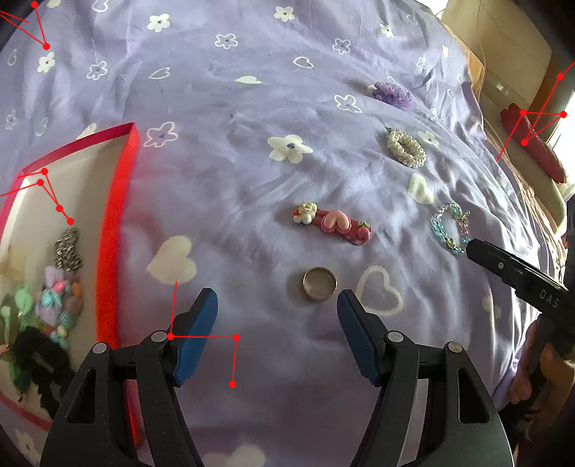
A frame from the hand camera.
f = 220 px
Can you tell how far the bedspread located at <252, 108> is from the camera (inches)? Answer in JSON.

{"value_in": 8.8}

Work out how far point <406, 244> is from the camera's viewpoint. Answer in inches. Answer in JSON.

{"value_in": 6.4}

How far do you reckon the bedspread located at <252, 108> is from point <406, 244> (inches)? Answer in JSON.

{"value_in": 8.5}

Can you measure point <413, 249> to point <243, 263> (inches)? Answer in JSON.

{"value_in": 5.4}

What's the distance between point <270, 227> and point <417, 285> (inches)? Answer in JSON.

{"value_in": 4.8}

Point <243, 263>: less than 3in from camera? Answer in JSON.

{"value": false}

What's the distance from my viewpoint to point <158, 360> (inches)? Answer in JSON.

{"value_in": 2.3}

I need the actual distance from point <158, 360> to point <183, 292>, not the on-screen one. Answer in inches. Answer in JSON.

{"value_in": 2.7}

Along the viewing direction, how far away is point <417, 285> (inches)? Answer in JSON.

{"value_in": 5.6}

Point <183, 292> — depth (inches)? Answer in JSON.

{"value_in": 5.0}

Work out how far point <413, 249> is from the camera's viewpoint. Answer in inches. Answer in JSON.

{"value_in": 6.4}

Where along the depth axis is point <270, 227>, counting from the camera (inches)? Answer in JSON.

{"value_in": 6.2}

